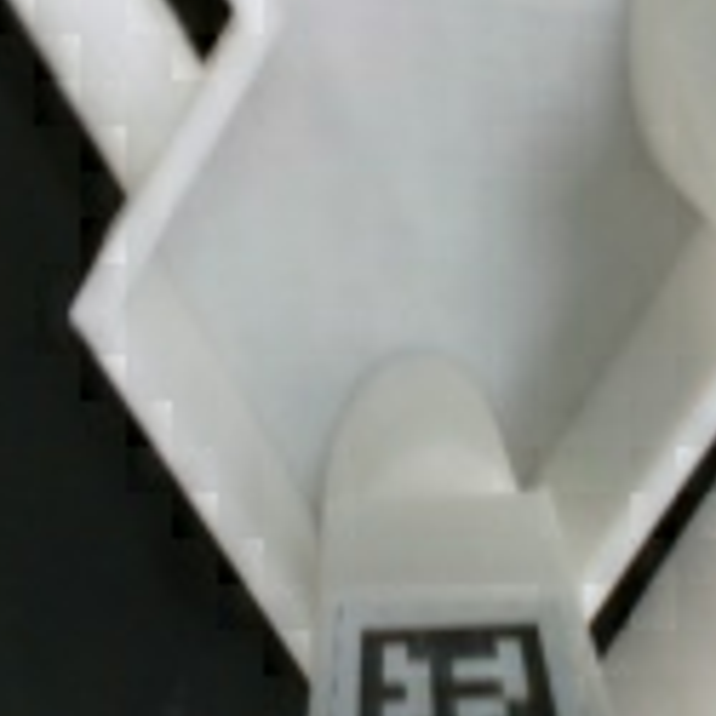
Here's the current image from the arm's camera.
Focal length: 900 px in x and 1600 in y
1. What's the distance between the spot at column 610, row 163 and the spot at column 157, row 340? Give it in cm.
7.5 centimeters
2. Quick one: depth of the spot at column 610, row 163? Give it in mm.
150 millimeters
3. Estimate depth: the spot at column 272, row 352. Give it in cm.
15.1 centimeters
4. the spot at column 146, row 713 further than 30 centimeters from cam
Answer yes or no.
no
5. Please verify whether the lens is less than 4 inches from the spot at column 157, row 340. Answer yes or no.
no
